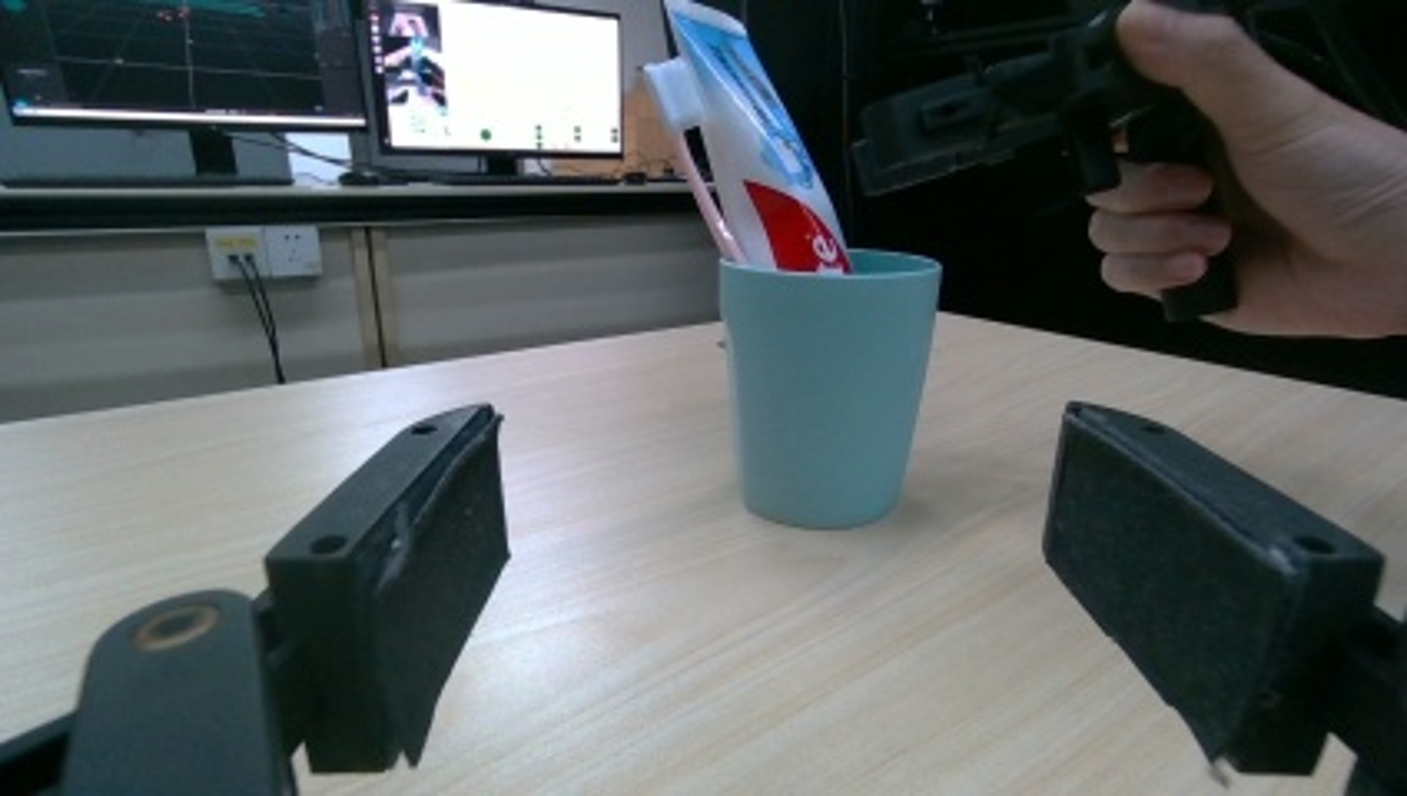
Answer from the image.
Q1. would the teal plastic mug at (827, 333) be more than 3 centimeters across
Return a boolean.
A1. true

Q2. Compute the depth of the teal plastic mug at (827, 333) in camera coordinates. Report lengths in cm.
A2. 25.1 centimeters

